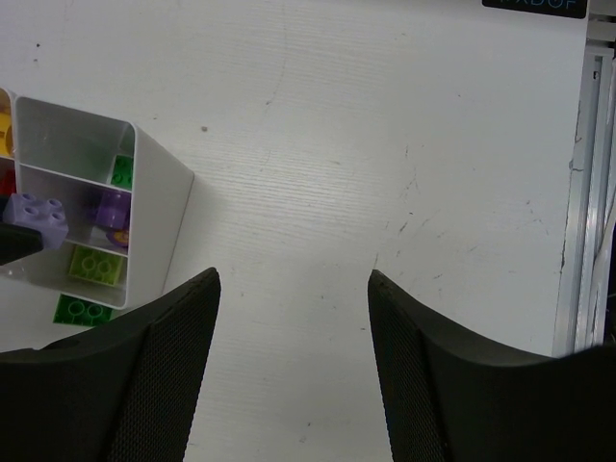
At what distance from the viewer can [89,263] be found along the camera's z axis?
1.214ft

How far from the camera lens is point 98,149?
0.370m

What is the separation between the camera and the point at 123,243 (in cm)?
36.1

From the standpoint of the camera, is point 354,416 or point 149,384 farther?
point 354,416

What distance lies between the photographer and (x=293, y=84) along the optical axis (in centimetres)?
40.3

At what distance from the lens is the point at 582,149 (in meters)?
0.394

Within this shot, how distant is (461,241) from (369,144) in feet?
0.453

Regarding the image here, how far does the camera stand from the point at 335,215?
1.286ft

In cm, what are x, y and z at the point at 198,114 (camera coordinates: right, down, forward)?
(-11.8, -13.2, 40.4)

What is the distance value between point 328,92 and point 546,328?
0.330m

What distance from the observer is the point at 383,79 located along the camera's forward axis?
1.314 feet

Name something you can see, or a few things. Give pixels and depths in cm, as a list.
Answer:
- metal rail [587, 192]: 39.4 cm
- containers [159, 207]: 33.1 cm

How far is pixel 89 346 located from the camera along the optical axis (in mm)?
73

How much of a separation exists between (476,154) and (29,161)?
0.410 m

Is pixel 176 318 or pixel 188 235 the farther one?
pixel 188 235

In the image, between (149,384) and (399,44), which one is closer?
(149,384)

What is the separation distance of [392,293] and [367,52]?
36.0 centimetres

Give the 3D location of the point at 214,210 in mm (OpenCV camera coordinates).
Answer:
(-99, -28, 396)
